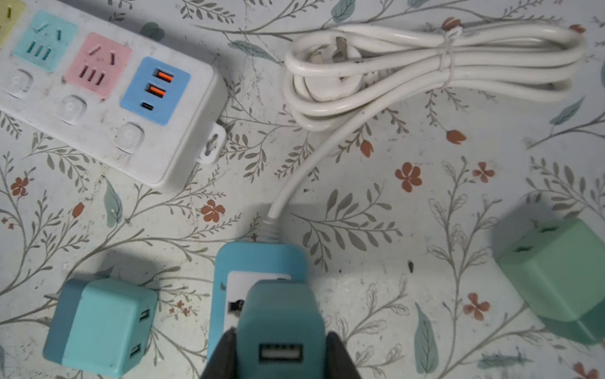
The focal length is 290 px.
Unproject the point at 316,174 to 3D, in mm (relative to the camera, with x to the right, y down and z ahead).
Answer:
(8, -9, 187)

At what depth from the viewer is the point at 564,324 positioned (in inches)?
6.07

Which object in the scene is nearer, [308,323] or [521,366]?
[308,323]

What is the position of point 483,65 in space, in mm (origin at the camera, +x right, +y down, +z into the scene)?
(104, -67, 172)

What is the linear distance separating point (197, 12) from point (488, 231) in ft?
0.80

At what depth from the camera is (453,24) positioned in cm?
20.5

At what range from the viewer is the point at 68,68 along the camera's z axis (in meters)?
0.17

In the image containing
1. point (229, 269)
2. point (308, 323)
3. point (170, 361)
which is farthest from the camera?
point (170, 361)

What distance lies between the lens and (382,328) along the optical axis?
0.17 metres

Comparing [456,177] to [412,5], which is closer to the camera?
[456,177]

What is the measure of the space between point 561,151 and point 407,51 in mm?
114

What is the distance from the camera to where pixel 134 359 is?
6.20 inches

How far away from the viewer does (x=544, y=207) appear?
0.18 m

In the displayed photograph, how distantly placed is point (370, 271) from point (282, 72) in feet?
0.45

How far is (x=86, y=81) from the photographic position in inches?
6.50

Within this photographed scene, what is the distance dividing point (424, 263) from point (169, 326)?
0.16 m

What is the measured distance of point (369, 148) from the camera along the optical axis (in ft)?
0.62

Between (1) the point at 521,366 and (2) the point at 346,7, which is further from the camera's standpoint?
(2) the point at 346,7

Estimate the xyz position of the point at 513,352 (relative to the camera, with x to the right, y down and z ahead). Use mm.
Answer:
(118, 85, 171)

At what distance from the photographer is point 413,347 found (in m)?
0.17

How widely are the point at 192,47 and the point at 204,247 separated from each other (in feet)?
0.44

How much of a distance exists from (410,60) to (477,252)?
0.11 meters

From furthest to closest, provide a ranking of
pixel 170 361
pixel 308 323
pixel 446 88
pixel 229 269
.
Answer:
1. pixel 446 88
2. pixel 170 361
3. pixel 229 269
4. pixel 308 323
